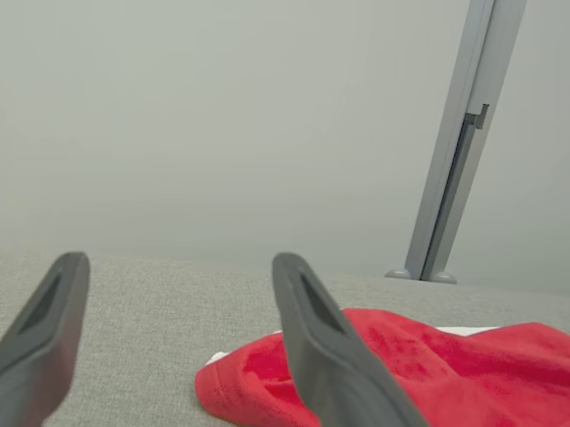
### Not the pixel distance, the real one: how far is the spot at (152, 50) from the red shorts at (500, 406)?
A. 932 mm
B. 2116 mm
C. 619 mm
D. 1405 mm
C

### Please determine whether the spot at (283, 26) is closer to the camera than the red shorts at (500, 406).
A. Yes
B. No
B

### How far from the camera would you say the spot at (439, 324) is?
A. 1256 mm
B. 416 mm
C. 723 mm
B

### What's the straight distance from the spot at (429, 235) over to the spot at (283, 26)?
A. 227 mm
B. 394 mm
B

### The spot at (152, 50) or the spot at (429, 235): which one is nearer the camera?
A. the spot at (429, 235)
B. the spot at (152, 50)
B

